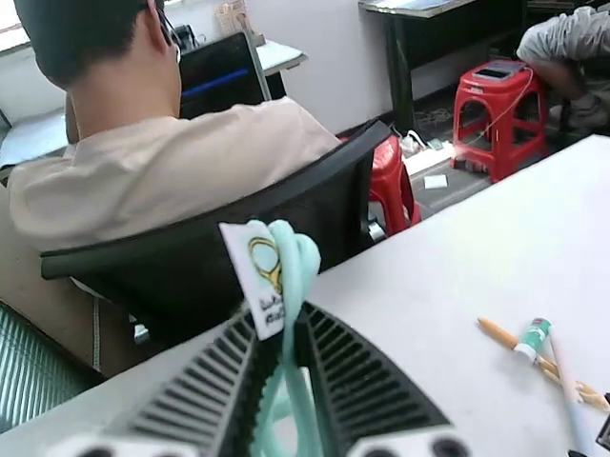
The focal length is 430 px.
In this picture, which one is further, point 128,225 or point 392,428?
point 128,225

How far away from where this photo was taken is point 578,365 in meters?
0.44

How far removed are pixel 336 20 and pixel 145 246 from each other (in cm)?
225.1

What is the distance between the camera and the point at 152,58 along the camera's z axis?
0.62m

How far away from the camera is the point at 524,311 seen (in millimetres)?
503

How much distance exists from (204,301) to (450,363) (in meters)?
0.38

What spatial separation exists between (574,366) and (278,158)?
443 mm

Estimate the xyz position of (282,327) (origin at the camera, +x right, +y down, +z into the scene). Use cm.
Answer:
(-0.6, 2.7, 12.1)

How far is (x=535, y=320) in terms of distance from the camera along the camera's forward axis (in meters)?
0.46

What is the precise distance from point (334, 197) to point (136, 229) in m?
0.29

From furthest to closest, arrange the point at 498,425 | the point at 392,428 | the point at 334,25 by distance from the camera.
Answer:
the point at 334,25
the point at 498,425
the point at 392,428

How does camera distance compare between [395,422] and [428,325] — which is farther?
[428,325]

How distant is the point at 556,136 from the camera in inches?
79.54

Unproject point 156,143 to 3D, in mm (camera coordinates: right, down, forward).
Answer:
(-204, -120, 591)

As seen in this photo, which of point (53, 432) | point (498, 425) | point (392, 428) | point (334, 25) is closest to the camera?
point (392, 428)

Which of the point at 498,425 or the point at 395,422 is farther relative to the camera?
the point at 498,425

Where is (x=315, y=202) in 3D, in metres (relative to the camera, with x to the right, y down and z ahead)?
(0.014, -0.042, 0.635)

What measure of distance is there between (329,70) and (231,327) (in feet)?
8.62

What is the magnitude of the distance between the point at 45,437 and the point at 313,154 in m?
0.54

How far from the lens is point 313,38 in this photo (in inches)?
95.92

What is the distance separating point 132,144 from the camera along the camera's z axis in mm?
592

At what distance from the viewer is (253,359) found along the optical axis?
104mm

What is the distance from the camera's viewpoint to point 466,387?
1.487 feet
